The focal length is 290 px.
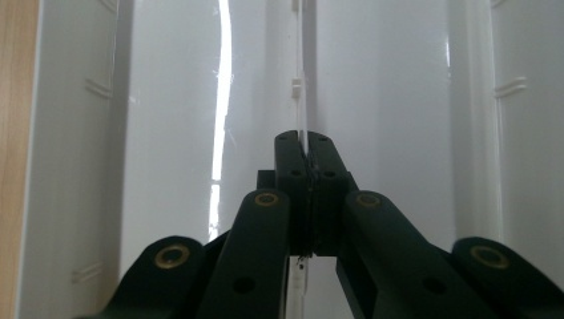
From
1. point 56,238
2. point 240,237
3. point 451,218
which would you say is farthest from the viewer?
point 451,218

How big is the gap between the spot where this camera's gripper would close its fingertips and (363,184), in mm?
74

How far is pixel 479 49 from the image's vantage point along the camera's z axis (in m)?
0.178

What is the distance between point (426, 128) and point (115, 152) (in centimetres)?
19.7

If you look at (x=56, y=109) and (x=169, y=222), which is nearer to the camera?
(x=56, y=109)

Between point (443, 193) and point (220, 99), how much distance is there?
0.491 feet

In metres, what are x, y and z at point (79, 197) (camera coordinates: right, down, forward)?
(-0.116, 0.021, 0.164)

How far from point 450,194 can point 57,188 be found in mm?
217

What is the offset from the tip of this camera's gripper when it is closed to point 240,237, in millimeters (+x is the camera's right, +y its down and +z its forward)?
(-19, 10, -48)

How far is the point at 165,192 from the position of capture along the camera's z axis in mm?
183

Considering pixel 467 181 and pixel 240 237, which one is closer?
pixel 240 237

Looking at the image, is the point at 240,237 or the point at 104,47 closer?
the point at 240,237

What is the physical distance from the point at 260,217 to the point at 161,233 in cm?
13.2

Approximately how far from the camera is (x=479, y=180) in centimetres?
17.3

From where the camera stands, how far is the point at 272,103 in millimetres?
183

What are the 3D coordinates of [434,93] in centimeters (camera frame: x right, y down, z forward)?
(9.4, -4.1, 17.8)

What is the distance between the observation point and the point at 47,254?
136 mm

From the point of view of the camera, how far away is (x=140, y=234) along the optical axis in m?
0.181

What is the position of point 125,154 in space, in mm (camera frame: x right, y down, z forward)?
(-101, -3, 186)

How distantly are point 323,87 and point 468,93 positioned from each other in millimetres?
89

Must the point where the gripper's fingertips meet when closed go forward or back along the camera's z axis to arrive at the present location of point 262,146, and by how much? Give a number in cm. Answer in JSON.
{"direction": "forward", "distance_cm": 6.7}

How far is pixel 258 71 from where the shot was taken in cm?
18.5

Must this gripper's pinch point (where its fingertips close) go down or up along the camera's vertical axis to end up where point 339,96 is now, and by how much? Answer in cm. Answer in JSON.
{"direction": "up", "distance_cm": 4.7}

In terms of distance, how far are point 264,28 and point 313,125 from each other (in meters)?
0.072

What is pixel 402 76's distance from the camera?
0.591 feet

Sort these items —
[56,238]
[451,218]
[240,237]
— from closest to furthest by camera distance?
[240,237] → [56,238] → [451,218]

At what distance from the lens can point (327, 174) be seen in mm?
90
